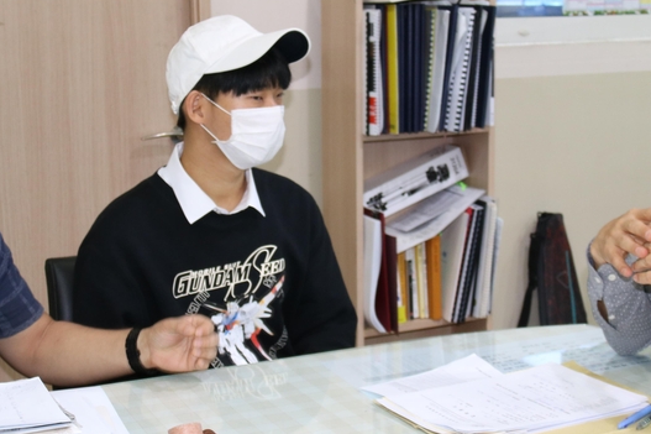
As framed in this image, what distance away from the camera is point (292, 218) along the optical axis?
80.8 inches

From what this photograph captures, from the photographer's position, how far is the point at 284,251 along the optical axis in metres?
2.01

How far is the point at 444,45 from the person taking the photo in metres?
2.92

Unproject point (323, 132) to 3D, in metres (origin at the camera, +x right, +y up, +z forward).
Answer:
(-0.01, 0.26, 3.11)

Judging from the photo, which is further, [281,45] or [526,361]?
[281,45]

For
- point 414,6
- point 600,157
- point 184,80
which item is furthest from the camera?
point 600,157

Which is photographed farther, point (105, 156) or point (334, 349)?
point (105, 156)

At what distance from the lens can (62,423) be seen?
1.32 m

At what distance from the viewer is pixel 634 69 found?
353cm

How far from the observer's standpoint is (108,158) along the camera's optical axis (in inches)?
115

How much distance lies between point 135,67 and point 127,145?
0.23m

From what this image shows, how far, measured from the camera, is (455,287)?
3.09 meters

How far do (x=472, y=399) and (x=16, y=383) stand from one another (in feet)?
2.19

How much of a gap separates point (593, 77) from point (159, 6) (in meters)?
1.53

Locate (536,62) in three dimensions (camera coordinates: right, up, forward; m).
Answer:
(0.72, 0.52, 3.37)

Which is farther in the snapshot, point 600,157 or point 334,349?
point 600,157

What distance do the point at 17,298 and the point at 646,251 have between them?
1.06 m

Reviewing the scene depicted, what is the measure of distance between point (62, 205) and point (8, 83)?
380mm

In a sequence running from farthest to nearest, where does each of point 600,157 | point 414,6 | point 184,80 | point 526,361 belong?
point 600,157 → point 414,6 → point 184,80 → point 526,361

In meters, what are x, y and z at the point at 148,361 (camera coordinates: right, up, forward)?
(-0.28, -0.23, 1.61)

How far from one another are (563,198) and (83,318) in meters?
2.11

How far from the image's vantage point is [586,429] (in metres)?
1.37

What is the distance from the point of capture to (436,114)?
116 inches
